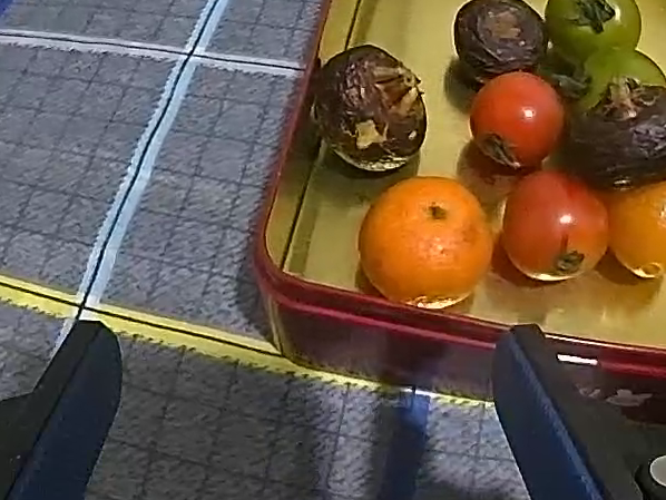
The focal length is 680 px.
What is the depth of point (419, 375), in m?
0.172
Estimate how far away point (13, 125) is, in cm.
24.8
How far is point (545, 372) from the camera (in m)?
0.097
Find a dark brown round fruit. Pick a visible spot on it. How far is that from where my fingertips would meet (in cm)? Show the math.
Where the fingertips would meet: pixel (300, 329), depth: about 13.1 cm
Dark brown round fruit: pixel (365, 105), depth: about 20.5 cm
Forward = object depth - fingertip depth = 20.5 - 13.1 = 7.4 cm
Right of the fingertips: about 1.9 cm
Down from the fingertips: about -4.9 cm
Straight-line distance = sqrt(forward^2 + right^2 + down^2) = sqrt(7.4^2 + 1.9^2 + (-4.9)^2) = 9.1 cm
